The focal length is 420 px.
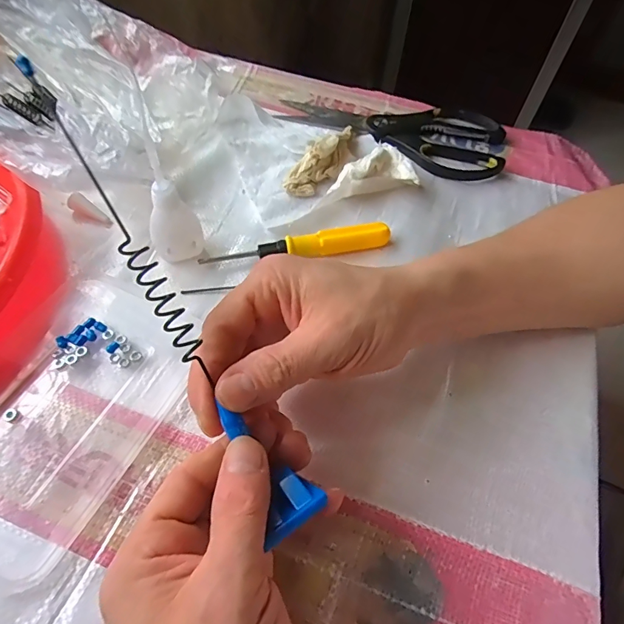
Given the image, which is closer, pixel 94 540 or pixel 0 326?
pixel 94 540

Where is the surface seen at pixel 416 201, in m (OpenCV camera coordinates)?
(0.090, -0.095, 0.366)

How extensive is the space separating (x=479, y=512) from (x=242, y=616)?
0.148 metres

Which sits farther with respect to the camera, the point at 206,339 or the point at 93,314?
the point at 93,314

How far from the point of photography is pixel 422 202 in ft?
1.202

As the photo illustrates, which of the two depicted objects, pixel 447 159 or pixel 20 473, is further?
pixel 447 159

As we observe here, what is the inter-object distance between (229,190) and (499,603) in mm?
340

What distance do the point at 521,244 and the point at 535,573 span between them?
179mm

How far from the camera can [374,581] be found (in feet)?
0.688

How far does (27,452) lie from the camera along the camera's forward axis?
0.782 ft

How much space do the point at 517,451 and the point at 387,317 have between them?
0.413 feet

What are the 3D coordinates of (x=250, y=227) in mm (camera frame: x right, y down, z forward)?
(-50, -69, 344)

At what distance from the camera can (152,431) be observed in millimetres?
249

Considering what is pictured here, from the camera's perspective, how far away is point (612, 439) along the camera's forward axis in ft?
4.238

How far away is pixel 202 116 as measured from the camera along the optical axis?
1.336 feet

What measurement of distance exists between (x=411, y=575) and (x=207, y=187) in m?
0.321

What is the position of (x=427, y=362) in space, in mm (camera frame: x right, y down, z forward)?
(77, 33, 284)

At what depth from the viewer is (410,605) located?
0.204 metres

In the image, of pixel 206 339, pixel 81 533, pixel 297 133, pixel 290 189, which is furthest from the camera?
pixel 297 133

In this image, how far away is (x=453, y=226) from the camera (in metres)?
0.358

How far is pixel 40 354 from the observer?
270 mm

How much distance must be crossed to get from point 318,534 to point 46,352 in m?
0.201

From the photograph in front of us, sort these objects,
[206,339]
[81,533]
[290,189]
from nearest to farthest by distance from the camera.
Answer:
[206,339] < [81,533] < [290,189]
